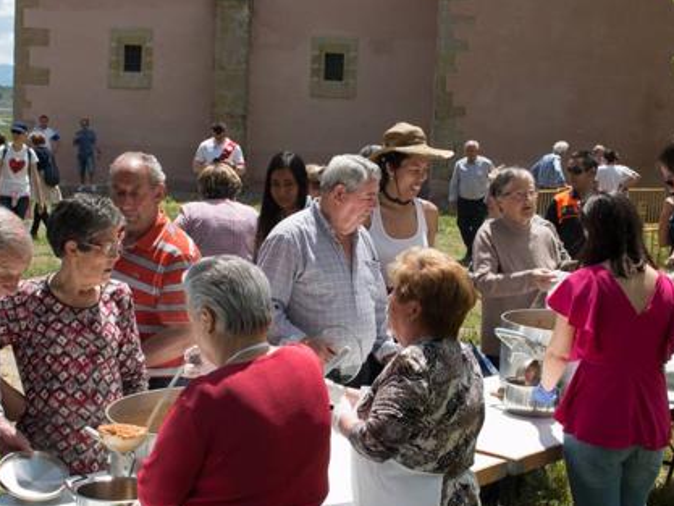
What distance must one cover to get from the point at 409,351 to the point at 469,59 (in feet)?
66.7

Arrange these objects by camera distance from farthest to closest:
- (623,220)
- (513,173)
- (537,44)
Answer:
(537,44) → (513,173) → (623,220)

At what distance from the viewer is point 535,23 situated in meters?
22.9

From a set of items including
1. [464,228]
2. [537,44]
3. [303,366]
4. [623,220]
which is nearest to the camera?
[303,366]

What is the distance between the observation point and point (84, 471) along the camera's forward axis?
3.55m

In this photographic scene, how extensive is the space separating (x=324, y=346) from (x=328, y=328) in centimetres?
33

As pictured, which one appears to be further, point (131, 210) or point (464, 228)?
point (464, 228)

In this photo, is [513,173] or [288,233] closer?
[288,233]

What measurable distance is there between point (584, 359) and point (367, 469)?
3.79ft

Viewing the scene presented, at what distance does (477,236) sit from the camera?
18.4 feet

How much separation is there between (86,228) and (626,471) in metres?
2.07

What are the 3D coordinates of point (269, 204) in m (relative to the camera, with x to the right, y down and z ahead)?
(-0.33, -0.24, 5.58)

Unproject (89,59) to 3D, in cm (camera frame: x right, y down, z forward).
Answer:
(-534, -419, 2466)

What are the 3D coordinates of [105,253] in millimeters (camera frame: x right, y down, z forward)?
(-696, 0, 3429)

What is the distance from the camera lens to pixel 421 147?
516cm

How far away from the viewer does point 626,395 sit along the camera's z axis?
3.93m

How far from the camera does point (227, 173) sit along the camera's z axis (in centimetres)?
541

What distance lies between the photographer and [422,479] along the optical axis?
316cm

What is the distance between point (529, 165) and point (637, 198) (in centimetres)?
640

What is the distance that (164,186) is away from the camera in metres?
4.36

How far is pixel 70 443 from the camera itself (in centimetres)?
352

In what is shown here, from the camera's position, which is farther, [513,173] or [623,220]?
[513,173]

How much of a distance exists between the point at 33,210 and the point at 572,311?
1130 centimetres
